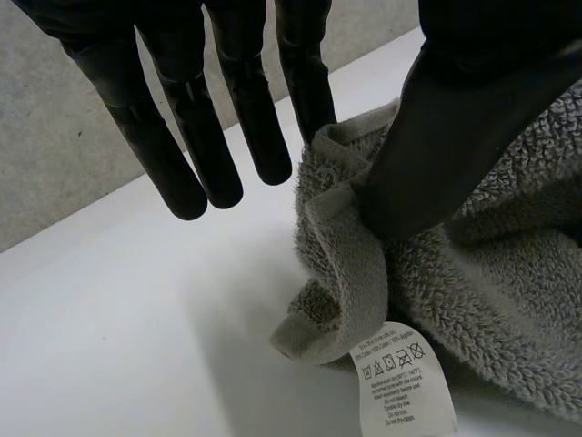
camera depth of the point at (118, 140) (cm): 56.1
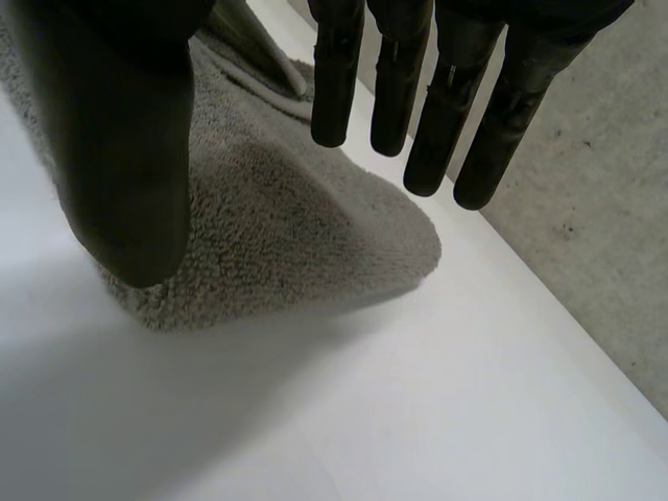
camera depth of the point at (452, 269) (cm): 42.8
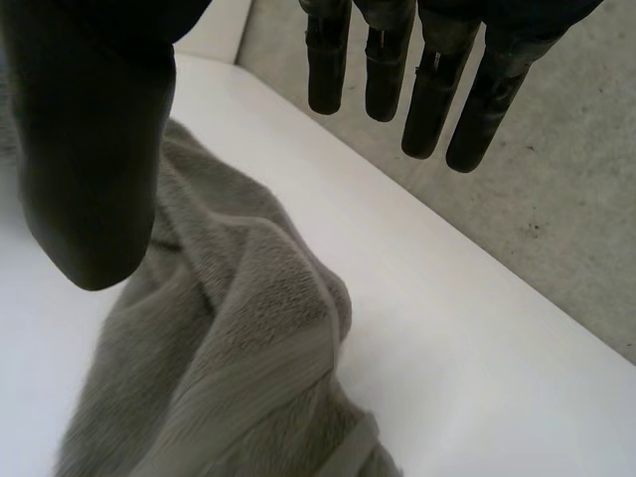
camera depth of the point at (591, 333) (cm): 55.0
